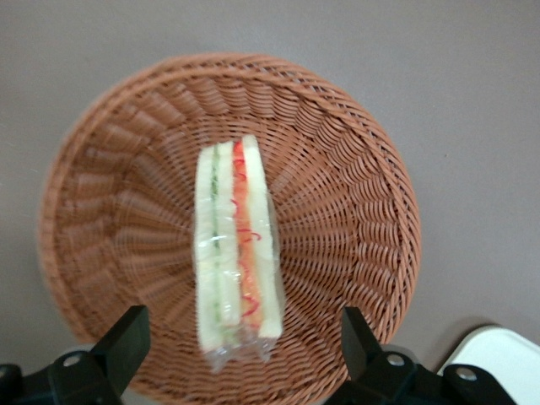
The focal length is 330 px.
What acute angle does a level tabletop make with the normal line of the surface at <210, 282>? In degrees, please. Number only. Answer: 52
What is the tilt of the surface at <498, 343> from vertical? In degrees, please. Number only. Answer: 84
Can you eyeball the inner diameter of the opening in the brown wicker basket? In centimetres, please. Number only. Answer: 27
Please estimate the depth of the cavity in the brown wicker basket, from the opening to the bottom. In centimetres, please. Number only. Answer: 5
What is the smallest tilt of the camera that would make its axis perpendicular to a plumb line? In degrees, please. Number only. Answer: 80
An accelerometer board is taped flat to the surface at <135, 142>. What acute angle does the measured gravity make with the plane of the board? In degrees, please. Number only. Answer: 33
